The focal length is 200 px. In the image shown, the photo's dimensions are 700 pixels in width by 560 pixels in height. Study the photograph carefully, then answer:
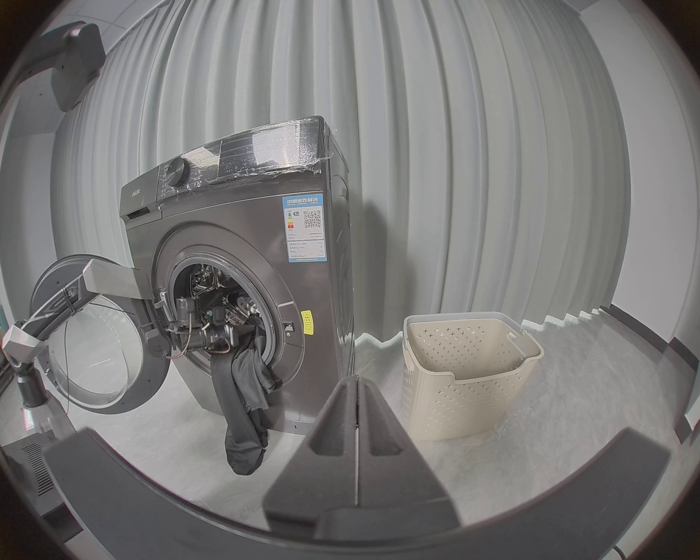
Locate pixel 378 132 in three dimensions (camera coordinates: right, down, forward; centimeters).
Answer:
(11.6, -61.2, 69.1)

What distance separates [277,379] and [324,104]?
1.015 m

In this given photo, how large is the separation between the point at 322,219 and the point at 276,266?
0.401 ft

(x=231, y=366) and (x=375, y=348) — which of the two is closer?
(x=231, y=366)

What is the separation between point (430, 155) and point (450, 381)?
848 mm

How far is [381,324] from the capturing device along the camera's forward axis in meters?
1.004

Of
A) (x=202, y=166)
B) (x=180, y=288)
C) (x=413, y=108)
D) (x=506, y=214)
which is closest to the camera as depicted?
(x=202, y=166)

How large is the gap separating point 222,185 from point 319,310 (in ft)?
0.945

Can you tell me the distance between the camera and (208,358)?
0.469 m

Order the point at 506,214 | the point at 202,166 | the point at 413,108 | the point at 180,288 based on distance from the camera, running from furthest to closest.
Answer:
the point at 506,214 > the point at 413,108 > the point at 180,288 > the point at 202,166

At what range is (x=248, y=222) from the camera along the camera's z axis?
1.026 feet

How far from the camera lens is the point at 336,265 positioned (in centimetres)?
35.2

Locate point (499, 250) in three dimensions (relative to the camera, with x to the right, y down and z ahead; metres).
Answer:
(0.756, -0.145, 0.837)

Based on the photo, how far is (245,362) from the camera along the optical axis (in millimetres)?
450

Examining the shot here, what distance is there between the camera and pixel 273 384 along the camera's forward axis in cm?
43.6

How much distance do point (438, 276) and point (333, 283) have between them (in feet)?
2.354

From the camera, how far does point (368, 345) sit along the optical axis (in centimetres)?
102.6

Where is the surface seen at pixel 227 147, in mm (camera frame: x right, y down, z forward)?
(-215, -230, 266)

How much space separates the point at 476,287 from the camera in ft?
3.011

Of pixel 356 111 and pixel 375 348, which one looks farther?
pixel 375 348

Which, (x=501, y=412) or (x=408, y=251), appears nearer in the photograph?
(x=501, y=412)

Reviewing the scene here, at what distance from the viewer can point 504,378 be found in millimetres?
396

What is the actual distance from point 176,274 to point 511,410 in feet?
3.871
